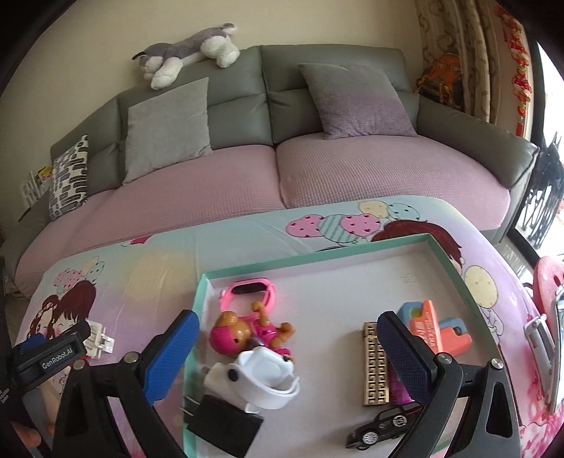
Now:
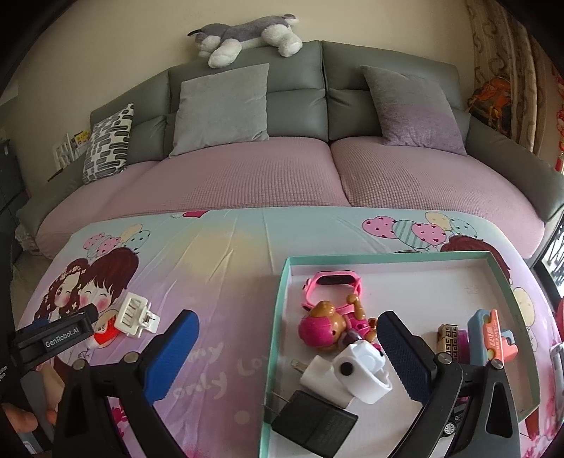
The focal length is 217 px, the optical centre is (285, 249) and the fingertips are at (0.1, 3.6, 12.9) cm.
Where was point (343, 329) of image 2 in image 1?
[249, 337]
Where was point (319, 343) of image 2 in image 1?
[228, 351]
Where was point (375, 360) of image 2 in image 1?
[278, 366]
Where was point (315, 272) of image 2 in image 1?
[231, 282]
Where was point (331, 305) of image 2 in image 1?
[232, 315]
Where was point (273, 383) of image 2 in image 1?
[193, 389]
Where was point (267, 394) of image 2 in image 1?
[184, 399]
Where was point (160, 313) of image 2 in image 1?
[114, 335]
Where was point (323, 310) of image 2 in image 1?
[224, 320]
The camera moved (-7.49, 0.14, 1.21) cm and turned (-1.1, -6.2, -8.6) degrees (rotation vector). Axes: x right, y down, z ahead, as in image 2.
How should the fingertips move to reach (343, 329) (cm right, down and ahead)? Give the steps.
In image 1: (249, 337)
Lens distortion: too large to triangulate
Depth by eye: about 17.5 cm
Right of the camera: about 5.0 cm
Down from the camera: about 7.0 cm
Offset = (right, down, depth) - fingertips = (5.0, 7.0, 17.5) - (0.1, 3.6, 12.9) = (4.9, 3.4, 4.6) cm
Between the fingers? no
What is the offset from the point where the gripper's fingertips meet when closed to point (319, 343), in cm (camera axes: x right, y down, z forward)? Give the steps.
In image 1: (228, 351)
Lens distortion: too large to triangulate
Depth by eye: about 16.8 cm
Right of the camera: about 2.8 cm
Down from the camera: about 7.9 cm
Offset = (right, down, depth) - fingertips = (2.8, 7.9, 16.8) - (0.1, 3.6, 12.9) = (2.7, 4.3, 3.9) cm
Between the fingers? no
